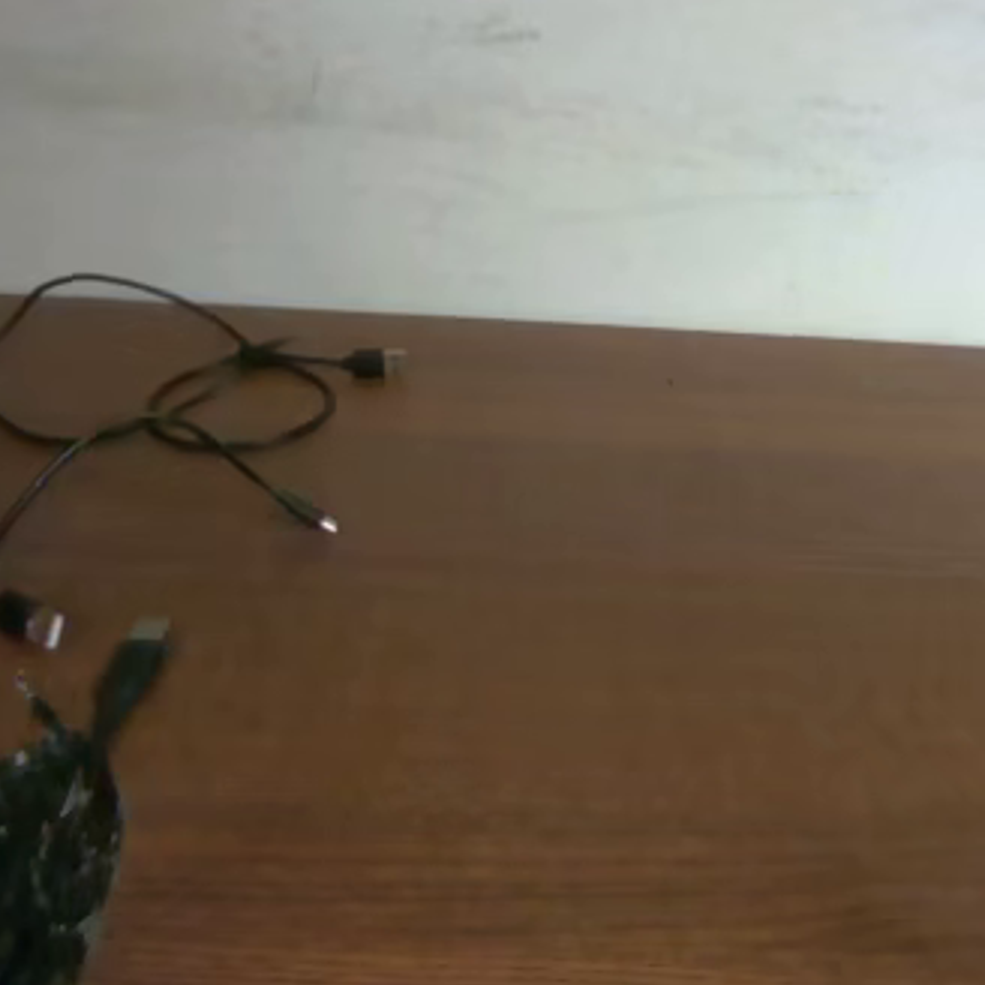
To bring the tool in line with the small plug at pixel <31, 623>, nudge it left.
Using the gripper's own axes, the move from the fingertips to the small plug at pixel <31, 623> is 20.5 cm to the left, 13.7 cm down and 21.3 cm forward.
